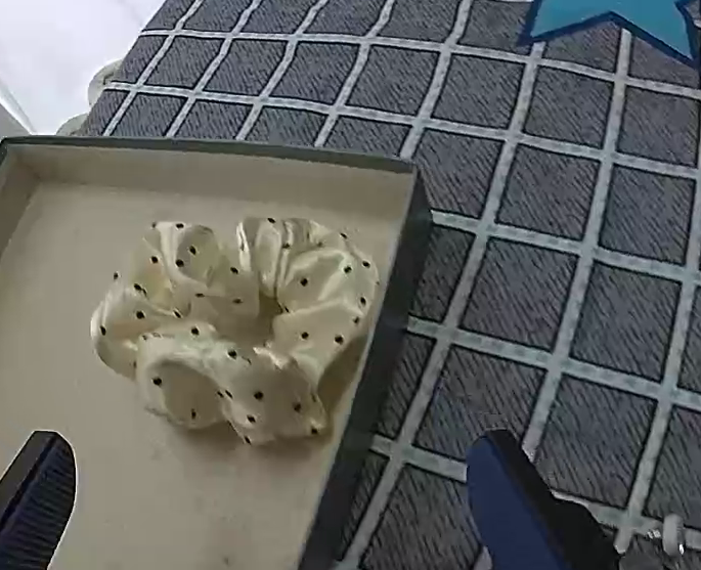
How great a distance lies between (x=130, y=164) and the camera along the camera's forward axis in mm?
257

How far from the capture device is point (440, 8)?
0.282 meters

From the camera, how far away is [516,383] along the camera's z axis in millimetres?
199

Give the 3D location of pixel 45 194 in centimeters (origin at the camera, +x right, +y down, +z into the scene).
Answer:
(-15.2, -4.6, 28.8)

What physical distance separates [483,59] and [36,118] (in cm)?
75.3

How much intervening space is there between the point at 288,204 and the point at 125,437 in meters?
0.108

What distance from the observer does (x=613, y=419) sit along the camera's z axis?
0.185m

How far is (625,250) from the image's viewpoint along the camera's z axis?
20.9cm

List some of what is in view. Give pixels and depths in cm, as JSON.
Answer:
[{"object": "checked tablecloth", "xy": [594, 154], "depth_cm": 22.9}]

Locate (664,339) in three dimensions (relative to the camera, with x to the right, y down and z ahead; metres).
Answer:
(0.106, 0.018, 0.192)

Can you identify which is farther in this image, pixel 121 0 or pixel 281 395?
pixel 121 0

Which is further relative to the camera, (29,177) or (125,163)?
(29,177)

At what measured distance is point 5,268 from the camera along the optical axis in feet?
0.900

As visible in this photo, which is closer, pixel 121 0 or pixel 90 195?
pixel 90 195

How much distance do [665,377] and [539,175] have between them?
0.291 feet

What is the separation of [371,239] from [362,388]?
6.5 centimetres

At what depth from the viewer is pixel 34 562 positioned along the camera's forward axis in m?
0.085

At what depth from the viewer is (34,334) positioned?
25.1 centimetres
